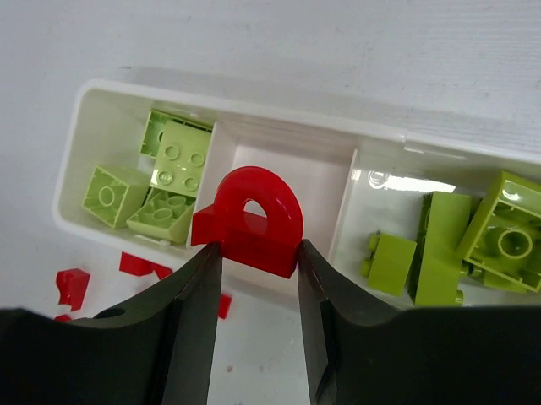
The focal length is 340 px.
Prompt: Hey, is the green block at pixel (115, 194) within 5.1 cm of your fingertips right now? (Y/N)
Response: N

